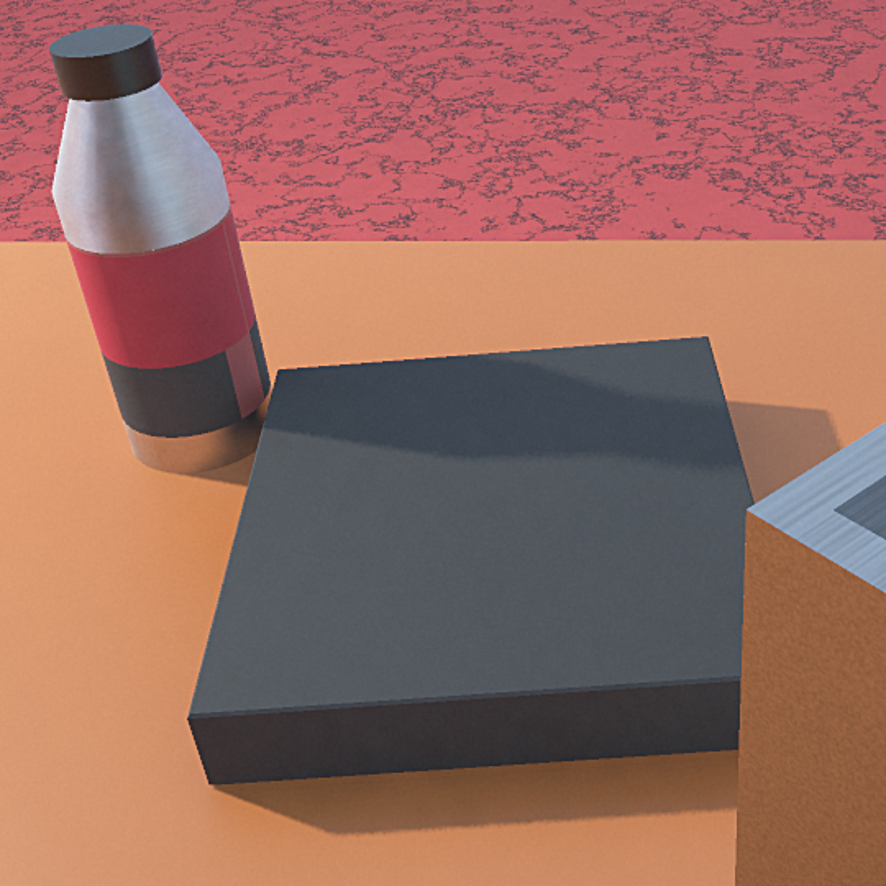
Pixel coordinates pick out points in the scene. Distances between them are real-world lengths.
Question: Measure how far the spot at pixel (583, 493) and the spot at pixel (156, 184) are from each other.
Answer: 157 mm

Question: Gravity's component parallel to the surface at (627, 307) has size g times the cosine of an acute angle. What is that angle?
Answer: 90°

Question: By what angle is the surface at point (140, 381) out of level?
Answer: 90°

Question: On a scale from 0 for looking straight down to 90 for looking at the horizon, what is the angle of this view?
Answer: 55°

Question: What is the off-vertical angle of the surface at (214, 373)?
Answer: 0°

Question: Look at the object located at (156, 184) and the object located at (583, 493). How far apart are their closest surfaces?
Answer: 6 mm

